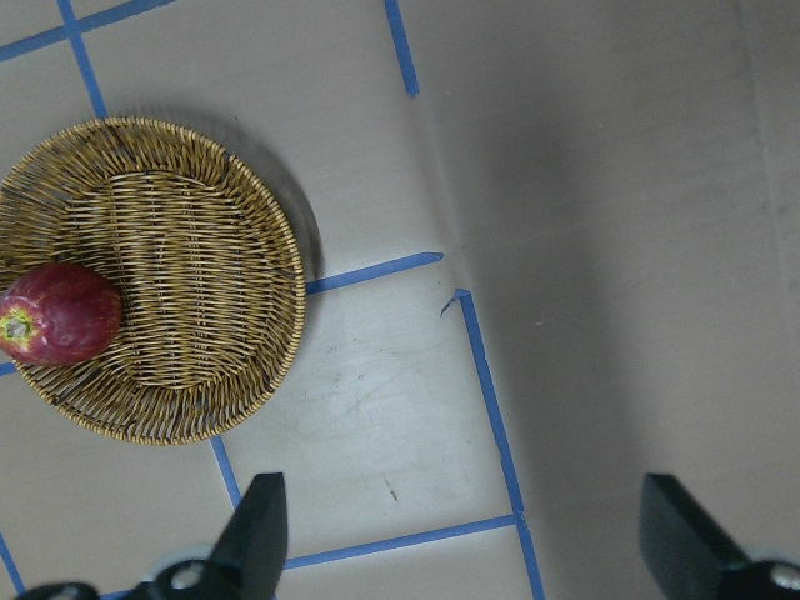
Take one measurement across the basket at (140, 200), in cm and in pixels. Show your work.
True size ≈ 25.0 cm
Edge pixels: (152, 120), (152, 443)
Size in the image = 443 − 120 = 323 px
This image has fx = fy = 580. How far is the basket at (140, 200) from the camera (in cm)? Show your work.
Distance = focal length × true size ÷ size in the image = 580 × 25.0 ÷ 323 = 44.9 cm
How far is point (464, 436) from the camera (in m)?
0.491
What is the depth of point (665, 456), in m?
0.483
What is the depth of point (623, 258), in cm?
45.1
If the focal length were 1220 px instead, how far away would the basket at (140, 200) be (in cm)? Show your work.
Distance = focal length × true size ÷ size in the image = 1220 × 25.0 ÷ 323 = 94.4 cm
